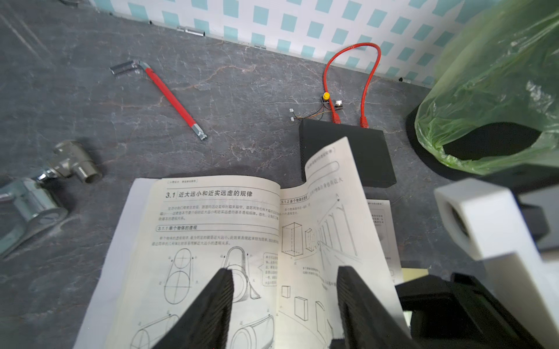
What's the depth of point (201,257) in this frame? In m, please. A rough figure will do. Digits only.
0.23
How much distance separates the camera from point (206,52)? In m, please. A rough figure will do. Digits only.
0.38
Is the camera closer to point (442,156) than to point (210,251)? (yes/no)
no
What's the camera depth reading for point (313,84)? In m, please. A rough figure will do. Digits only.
0.41
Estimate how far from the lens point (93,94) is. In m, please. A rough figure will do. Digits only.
0.29
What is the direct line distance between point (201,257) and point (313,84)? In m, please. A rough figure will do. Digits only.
0.36
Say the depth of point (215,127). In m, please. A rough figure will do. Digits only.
0.32
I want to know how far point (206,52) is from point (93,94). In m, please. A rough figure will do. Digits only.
0.19
